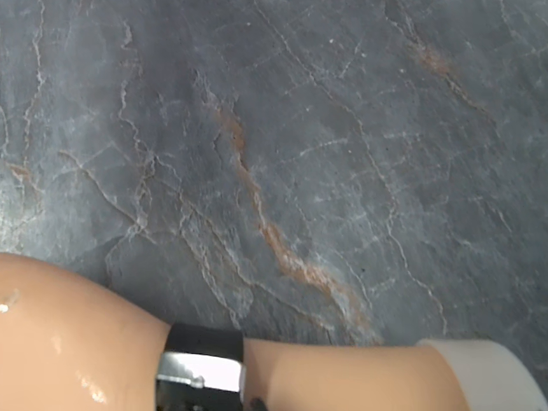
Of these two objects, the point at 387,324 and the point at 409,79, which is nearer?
the point at 387,324

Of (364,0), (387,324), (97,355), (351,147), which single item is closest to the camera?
(97,355)

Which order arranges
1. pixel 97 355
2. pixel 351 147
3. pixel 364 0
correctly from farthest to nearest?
1. pixel 364 0
2. pixel 351 147
3. pixel 97 355

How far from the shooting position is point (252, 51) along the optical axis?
0.625 feet

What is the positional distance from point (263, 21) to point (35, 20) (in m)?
0.105

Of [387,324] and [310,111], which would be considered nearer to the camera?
[387,324]

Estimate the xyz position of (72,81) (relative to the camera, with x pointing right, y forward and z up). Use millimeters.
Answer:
(-87, 171, 50)

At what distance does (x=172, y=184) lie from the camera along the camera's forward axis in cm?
16.4

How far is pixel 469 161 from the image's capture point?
0.621 feet

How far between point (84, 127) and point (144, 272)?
6.3 centimetres

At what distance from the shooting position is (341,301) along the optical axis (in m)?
0.161

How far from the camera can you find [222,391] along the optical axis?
86 millimetres

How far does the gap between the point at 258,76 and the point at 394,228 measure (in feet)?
0.268

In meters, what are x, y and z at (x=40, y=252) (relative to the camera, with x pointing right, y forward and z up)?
(-0.086, 0.147, -0.016)

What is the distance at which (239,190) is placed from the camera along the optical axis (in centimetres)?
16.8

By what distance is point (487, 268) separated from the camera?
174mm

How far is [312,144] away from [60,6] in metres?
0.131

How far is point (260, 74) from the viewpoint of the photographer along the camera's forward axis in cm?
18.7

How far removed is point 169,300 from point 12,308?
2.18 inches

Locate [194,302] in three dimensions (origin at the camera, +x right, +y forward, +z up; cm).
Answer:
(-2.9, 15.1, -3.2)

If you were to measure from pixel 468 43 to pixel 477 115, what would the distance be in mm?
36

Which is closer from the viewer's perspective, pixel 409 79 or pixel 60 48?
pixel 60 48

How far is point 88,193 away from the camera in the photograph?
157mm
